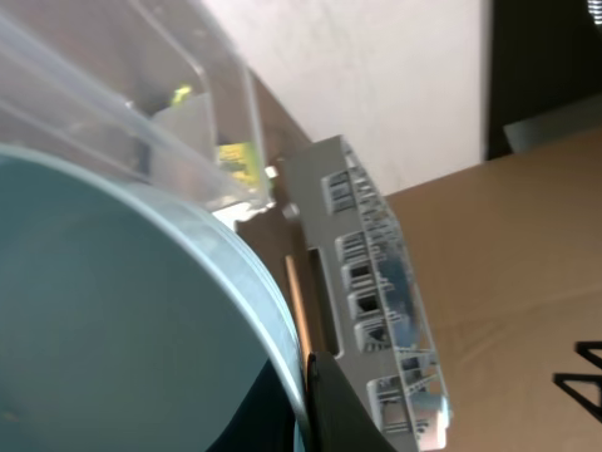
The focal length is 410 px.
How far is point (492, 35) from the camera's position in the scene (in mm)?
721

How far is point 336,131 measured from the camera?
857 mm

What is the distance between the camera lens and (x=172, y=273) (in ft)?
0.36

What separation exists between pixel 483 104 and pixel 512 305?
0.51 metres

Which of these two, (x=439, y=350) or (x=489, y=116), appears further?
(x=439, y=350)

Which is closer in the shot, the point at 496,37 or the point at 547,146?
the point at 496,37

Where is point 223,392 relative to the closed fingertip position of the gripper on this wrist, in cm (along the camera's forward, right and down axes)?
(2.0, -2.1, 1.3)

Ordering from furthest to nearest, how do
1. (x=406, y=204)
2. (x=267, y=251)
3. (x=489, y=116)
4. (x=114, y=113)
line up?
(x=406, y=204), (x=489, y=116), (x=267, y=251), (x=114, y=113)

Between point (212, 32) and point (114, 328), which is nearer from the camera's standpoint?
point (114, 328)

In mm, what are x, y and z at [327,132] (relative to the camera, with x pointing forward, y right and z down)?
(855, 57, -196)

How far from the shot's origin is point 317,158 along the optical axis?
0.61 m

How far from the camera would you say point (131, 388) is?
12.2cm

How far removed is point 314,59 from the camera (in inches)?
25.55

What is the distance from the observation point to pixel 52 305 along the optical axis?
12.1 centimetres

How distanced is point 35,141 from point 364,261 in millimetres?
405

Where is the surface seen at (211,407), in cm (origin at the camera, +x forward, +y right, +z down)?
(11.6, -2.6, 5.2)

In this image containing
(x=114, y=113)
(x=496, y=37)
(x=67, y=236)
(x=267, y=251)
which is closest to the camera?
(x=67, y=236)

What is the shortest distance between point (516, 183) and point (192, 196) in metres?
1.08

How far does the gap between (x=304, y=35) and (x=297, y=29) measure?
1.8 centimetres

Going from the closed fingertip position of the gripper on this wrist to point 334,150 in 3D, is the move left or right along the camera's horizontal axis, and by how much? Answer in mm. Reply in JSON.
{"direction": "right", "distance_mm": 50}

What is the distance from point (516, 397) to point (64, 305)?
112.2cm

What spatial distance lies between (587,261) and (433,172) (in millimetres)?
441

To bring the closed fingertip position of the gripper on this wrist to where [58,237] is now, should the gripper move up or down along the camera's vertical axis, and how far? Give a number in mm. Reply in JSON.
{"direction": "up", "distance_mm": 30}

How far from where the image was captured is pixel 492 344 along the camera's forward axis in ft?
3.39

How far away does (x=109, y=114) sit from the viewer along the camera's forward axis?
0.15 m

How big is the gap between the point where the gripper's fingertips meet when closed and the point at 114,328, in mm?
61

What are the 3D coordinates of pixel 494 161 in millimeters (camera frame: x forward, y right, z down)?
(1126, 539, -180)
